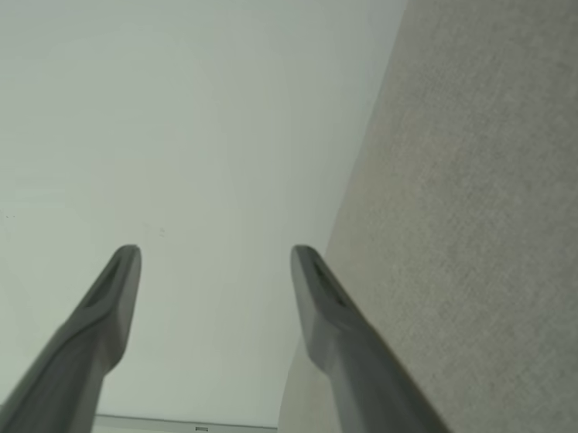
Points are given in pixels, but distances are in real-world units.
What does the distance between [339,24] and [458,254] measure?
399mm

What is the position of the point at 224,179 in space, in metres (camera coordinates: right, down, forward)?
(-0.109, -0.063, 0.632)

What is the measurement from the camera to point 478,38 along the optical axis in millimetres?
245

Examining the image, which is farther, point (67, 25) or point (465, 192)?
point (67, 25)

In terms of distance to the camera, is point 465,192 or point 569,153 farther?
point 465,192

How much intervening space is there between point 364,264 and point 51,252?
61.8cm

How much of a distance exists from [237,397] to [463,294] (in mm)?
933

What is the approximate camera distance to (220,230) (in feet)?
2.258

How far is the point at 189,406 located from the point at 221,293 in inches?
18.72

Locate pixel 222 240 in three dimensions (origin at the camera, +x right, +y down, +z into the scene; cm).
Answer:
(-12.5, 4.5, 70.3)

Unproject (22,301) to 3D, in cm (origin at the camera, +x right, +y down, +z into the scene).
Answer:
(-58.9, 18.8, 73.7)

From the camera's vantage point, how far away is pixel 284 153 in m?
0.620

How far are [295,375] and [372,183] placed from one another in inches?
13.81

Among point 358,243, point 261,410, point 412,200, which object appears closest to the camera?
point 412,200

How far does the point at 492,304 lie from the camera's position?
0.210 meters

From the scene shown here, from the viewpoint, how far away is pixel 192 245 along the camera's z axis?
70.2cm

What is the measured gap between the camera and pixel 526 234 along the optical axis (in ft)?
0.644

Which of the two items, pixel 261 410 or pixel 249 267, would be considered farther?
pixel 261 410

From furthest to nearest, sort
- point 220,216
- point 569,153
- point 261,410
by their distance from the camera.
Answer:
1. point 261,410
2. point 220,216
3. point 569,153

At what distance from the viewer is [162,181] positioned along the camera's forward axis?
62.0 cm

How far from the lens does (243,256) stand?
730 mm

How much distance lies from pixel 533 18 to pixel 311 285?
19.3cm

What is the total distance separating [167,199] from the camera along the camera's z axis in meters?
0.642
